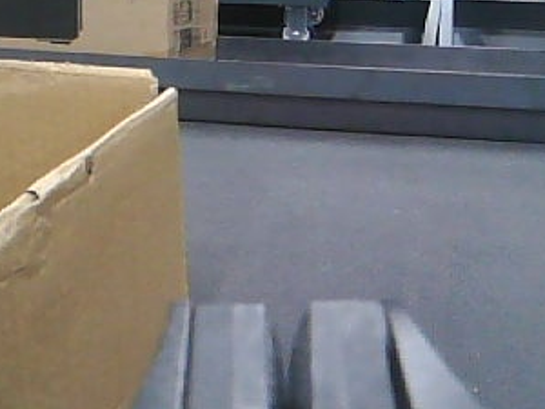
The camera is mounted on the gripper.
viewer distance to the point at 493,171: 92 cm
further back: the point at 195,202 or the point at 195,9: The point at 195,9
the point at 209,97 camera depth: 106 cm
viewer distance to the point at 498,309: 68 cm
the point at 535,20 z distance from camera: 182 cm
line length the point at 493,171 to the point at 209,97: 34 cm
